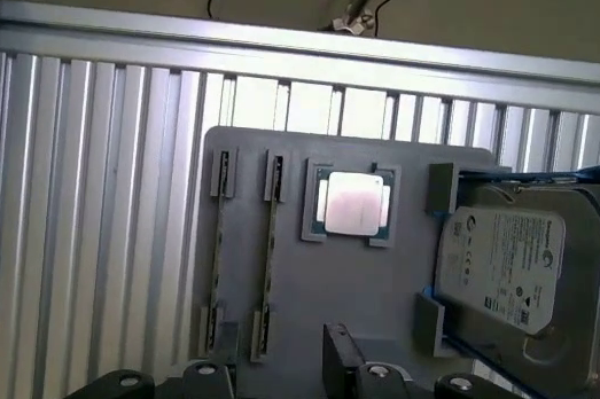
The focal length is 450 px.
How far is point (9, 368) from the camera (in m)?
0.332
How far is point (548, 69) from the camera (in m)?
0.325
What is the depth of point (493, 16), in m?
1.165
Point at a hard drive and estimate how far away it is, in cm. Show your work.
Position in the image: (522, 283)
Endpoints: (522, 381), (524, 185)
Span in pixels = sqrt((524 - 522)^2 + (381 - 185)^2) = 196 px
Physical span: about 9.6 cm
Depth = focal length * physical span / span in pixels = 450 * 9.6 / 196 = 22.0 cm
